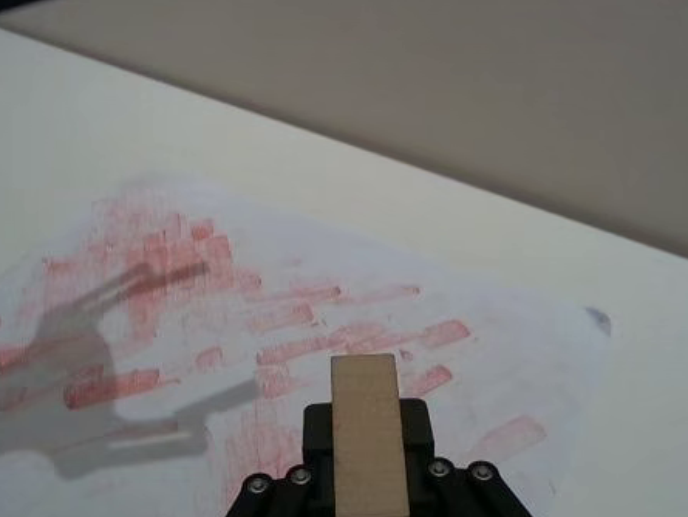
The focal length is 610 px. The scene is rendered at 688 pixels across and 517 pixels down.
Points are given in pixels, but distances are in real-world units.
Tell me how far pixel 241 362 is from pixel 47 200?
18.8cm

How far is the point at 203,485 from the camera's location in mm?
231

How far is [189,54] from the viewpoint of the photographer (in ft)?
1.49

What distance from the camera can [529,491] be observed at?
0.726ft

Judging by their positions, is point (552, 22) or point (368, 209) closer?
point (552, 22)

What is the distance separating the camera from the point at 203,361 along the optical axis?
0.901 feet

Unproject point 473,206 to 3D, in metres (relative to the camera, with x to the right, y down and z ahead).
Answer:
(0.073, -0.029, 0.341)

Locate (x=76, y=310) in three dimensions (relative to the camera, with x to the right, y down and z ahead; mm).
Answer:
(-133, 26, 302)

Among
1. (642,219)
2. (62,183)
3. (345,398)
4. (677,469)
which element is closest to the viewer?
(345,398)

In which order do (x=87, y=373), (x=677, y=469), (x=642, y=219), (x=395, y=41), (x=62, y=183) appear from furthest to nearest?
(x=62, y=183) > (x=395, y=41) > (x=642, y=219) > (x=87, y=373) > (x=677, y=469)

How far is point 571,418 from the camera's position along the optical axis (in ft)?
0.80

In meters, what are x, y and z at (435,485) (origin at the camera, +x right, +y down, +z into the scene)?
(0.022, 0.055, 0.146)

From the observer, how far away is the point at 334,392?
6.55 inches

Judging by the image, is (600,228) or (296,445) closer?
(296,445)

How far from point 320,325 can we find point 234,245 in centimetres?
7.8

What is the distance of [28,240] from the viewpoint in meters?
0.34

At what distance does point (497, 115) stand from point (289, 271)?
0.14 m

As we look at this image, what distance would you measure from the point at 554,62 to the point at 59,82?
388mm

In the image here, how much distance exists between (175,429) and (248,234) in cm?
12.4

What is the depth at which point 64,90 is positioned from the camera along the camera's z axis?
481 millimetres

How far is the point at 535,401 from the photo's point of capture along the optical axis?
0.25 metres

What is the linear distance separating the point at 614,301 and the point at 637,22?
124 mm

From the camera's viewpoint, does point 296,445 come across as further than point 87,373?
No
